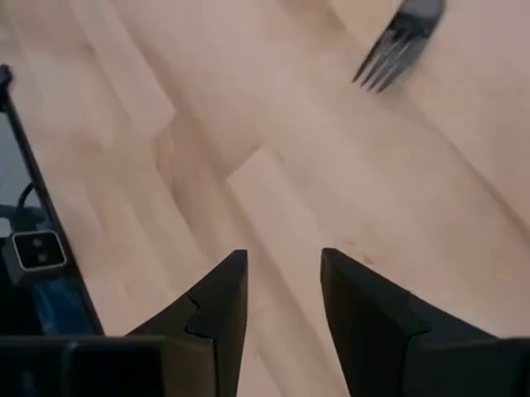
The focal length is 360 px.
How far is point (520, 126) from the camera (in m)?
0.179
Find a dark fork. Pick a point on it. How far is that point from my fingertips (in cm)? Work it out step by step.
Where the fingertips would meet: at (289, 261), depth ≈ 10.9 cm
Dark fork: at (398, 47), depth ≈ 20.6 cm
Ahead = object depth - fingertip depth = 20.6 - 10.9 = 9.7 cm
Right of the fingertips ≈ 7.3 cm
Down from the fingertips ≈ -10.7 cm
Straight-line distance = √(ahead² + right² + down²) = √(9.7² + 7.3² + (-10.7)²) = 16.2 cm
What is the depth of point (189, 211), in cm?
28.9
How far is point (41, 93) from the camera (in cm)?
41.1
